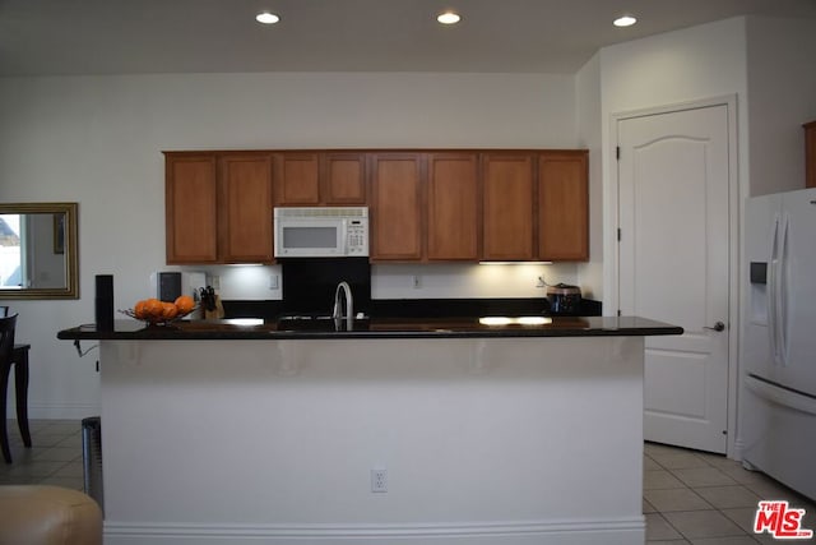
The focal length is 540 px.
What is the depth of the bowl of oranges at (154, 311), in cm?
235.7
